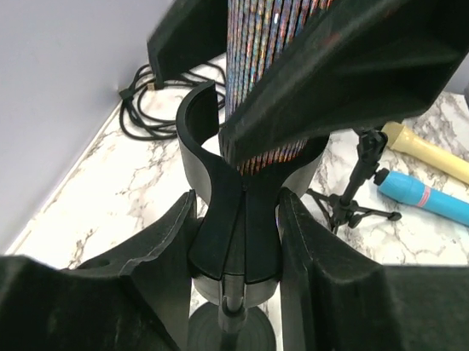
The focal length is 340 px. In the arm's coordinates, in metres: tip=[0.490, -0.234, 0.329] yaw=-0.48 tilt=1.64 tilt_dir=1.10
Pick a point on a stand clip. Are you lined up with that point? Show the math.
Stand clip: pixel (211, 173)
Where the gripper would land, going straight down: (242, 202)
Error right in the picture ≈ -0.013 m
Error up in the picture ≈ -0.002 m
Picture right, in the arm's axes = (cos(yaw), sin(yaw)) = (cos(-0.48), sin(-0.48)) = (0.887, -0.462)
Picture up, in the arm's axes = (-sin(yaw), cos(yaw)) = (0.462, 0.887)
Move = error right · picture right + error up · picture up = -0.013 · (0.887, -0.462) + (-0.002) · (0.462, 0.887) = (-0.012, 0.004) m
Goal = tip + move = (0.490, -0.234) + (-0.012, 0.004) = (0.478, -0.230) m
Length of the move = √((-0.012)² + 0.004²) = 0.013 m
Lined up (within 0.02 m)? 0.013 < 0.02, so yes
